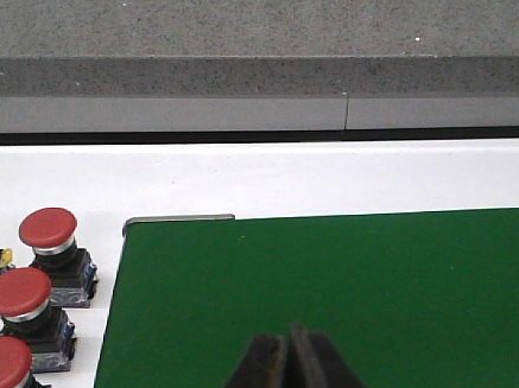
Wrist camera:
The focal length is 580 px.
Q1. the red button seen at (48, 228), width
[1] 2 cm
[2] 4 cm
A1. 2

